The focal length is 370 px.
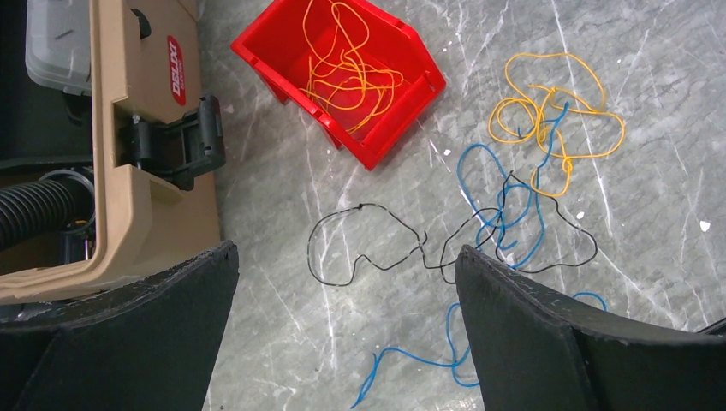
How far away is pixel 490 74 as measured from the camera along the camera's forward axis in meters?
0.400

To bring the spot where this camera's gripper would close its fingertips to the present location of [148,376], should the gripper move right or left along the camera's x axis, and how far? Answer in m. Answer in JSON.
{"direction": "left", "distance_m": 0.044}

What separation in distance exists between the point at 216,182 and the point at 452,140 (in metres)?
0.268

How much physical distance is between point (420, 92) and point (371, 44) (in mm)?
88

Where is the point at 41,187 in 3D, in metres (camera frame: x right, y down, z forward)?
(-0.276, -0.018, 0.314)

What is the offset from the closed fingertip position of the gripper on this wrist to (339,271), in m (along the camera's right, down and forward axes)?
(-0.017, 0.047, 0.231)

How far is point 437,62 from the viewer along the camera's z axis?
1.353ft

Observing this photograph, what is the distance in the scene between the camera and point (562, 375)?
0.070 m

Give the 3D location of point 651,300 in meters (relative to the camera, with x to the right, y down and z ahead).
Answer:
(0.263, 0.084, 0.331)

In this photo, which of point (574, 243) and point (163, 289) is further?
point (574, 243)

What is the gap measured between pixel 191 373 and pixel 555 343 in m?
0.097

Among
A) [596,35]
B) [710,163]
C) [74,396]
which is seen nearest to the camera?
[74,396]

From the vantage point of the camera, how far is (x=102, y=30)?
0.267 m

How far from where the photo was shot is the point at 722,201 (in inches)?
13.37

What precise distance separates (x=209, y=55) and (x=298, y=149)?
7.08 inches

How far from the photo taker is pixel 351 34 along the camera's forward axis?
0.411 meters

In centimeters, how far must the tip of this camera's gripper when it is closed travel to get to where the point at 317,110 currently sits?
21.5

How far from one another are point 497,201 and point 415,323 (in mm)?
145

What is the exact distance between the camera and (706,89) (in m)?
0.362

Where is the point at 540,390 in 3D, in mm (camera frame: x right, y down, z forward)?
(38, 39, 78)

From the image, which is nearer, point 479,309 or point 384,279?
point 479,309

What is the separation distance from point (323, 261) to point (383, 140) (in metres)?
0.138

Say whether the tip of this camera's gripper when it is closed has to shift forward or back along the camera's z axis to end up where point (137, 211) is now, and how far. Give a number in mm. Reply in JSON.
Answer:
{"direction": "forward", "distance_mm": 87}

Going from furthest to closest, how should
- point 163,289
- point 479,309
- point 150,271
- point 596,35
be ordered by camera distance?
point 596,35 > point 150,271 > point 479,309 > point 163,289

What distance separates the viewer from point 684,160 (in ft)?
1.154

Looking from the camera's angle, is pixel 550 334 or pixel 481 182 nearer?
pixel 550 334

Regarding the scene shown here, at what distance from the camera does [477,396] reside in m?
0.337
